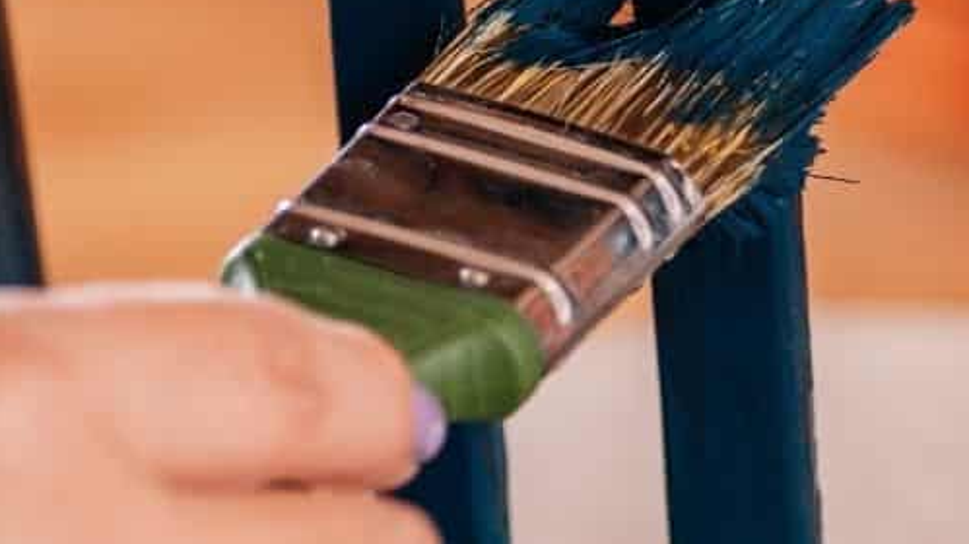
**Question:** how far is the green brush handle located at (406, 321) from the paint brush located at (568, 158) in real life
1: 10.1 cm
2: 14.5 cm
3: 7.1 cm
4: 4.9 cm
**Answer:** 4

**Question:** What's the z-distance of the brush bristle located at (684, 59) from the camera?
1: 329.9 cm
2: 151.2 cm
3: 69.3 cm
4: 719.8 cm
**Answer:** 3

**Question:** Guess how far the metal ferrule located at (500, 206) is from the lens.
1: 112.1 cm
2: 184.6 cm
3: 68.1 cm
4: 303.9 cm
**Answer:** 3

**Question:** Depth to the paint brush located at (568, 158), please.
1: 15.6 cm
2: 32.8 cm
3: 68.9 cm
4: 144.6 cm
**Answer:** 3

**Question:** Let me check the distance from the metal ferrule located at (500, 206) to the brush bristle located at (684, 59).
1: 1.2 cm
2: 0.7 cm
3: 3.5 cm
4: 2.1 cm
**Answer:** 3

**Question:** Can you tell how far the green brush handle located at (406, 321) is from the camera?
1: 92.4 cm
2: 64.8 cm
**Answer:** 2

